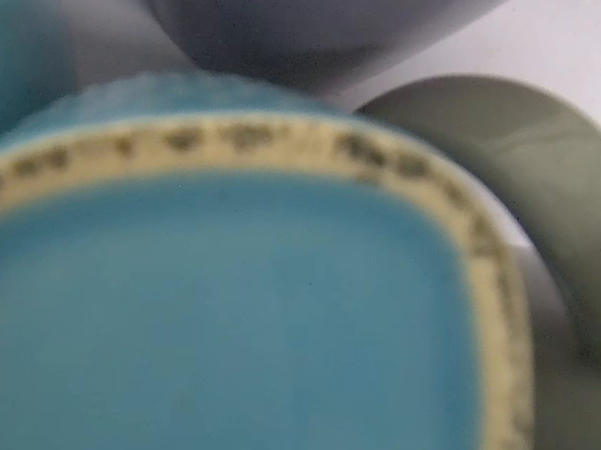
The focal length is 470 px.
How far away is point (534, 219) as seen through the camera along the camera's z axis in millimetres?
66

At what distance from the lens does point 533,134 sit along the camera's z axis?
0.068 m

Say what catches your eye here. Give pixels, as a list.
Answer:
- blue dotted mug (194, 421)

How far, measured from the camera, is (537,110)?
69mm

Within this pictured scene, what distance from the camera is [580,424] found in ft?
0.210

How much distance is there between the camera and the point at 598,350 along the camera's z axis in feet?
0.217

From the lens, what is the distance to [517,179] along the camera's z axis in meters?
0.066
